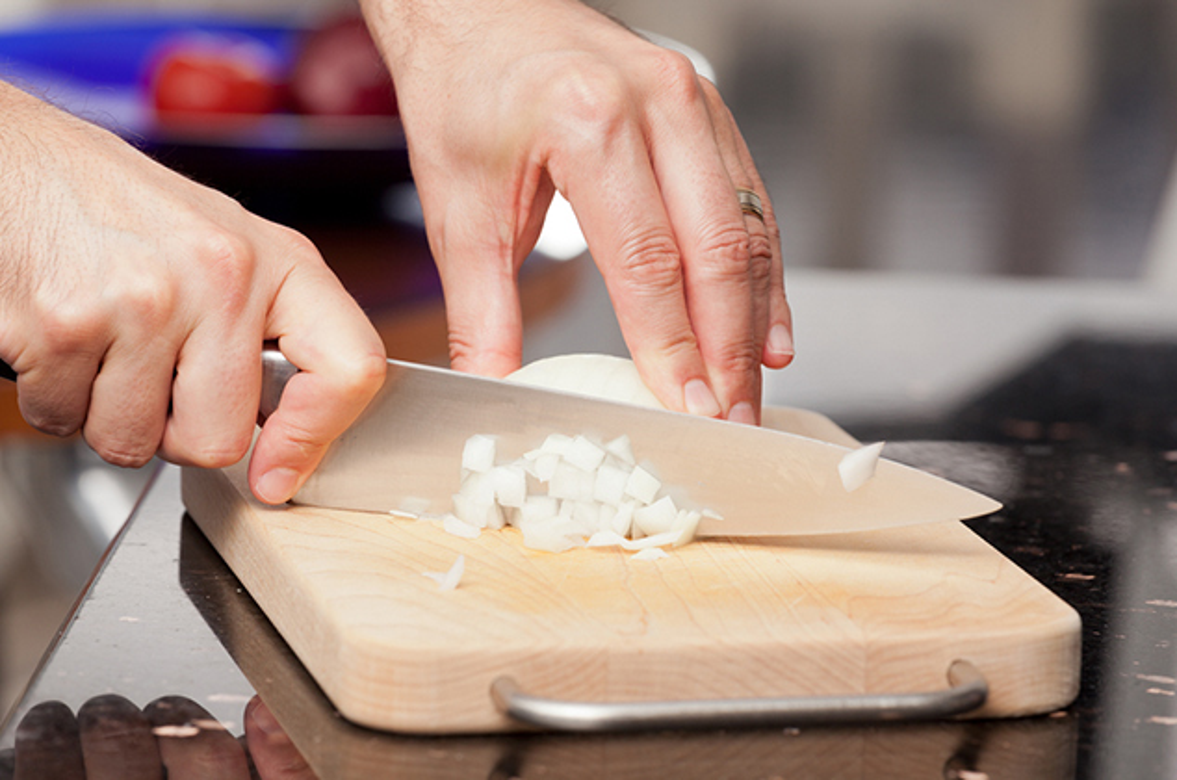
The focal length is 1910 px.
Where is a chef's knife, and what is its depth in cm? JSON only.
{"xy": [663, 441], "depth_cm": 54.3}
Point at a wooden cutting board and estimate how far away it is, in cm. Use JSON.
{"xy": [630, 611], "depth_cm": 47.1}
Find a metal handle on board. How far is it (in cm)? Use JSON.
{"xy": [743, 710], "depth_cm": 43.9}
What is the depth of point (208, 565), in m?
0.551
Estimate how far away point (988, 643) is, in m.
0.464
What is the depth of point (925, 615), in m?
0.475
